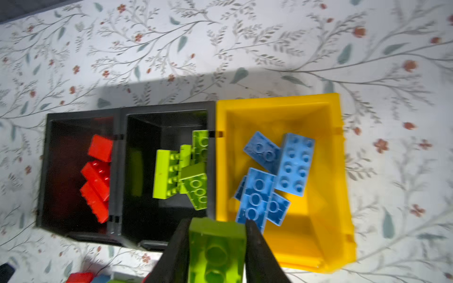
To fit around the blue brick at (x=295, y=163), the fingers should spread 3.4 cm.
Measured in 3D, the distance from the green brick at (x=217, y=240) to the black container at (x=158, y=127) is 21.4 cm.
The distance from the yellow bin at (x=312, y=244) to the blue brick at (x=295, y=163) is 9.6 cm.
